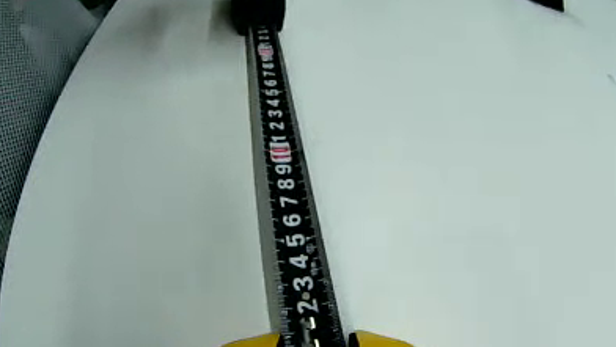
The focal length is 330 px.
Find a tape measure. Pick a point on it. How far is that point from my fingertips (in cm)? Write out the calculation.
Where the fingertips would meet: at (326, 319), depth ~ 12.5 cm
Tape measure: at (307, 306), depth ~ 12.7 cm
Ahead = object depth - fingertip depth = 12.7 - 12.5 = 0.2 cm
Right of the fingertips ~ -0.8 cm
Down from the fingertips ~ -0.5 cm
Total distance = sqrt(ahead**2 + right**2 + down**2) = sqrt(0.2**2 + (-0.8)**2 + (-0.5)**2) = 1.0 cm
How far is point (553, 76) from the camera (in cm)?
24.6
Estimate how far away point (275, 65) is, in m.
0.226
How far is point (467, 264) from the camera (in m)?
0.145
